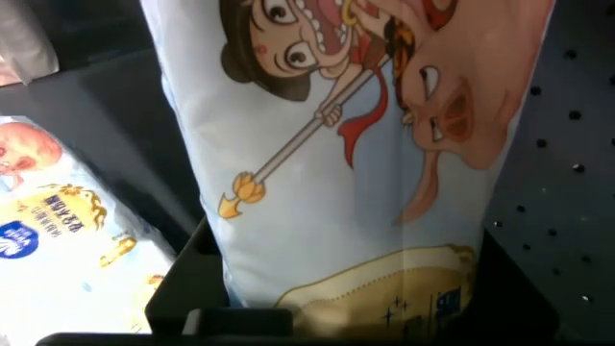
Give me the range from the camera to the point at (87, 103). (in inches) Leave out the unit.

13.8

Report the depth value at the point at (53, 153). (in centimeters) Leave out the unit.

19.7

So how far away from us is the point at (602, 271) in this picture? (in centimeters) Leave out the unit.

23.6

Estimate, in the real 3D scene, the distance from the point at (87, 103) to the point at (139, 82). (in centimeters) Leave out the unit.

6.2

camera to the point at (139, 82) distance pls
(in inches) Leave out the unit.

15.0

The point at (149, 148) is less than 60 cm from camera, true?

Yep.

